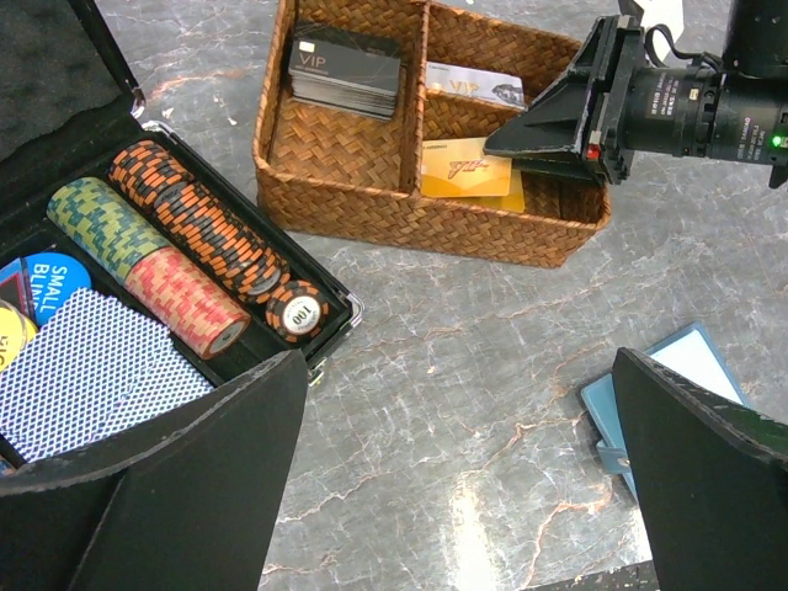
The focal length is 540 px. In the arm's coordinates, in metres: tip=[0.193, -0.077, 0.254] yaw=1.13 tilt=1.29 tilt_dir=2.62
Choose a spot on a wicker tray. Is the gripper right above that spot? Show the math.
Wicker tray: pixel (336, 159)
Where the gripper would land: (362, 459)
Offset right in the image ≈ -0.038 m
Offset up in the image ≈ 0.234 m
Image right, in the arm's axes = (cos(yaw), sin(yaw)) = (cos(1.13), sin(1.13)) = (0.427, 0.904)
Image up, in the arm's axes = (-sin(yaw), cos(yaw)) = (-0.904, 0.427)
Move = offset right × image right + offset up × image up = -0.038 × (0.427, 0.904) + 0.234 × (-0.904, 0.427) = (-0.228, 0.066) m
Goal = tip + move = (0.193, -0.077) + (-0.228, 0.066) = (-0.035, -0.011) m
Distance to move = √((-0.228)² + 0.066²) = 0.237 m
Lined up (within 0.02 m)? 0.237 ≥ 0.02, so no
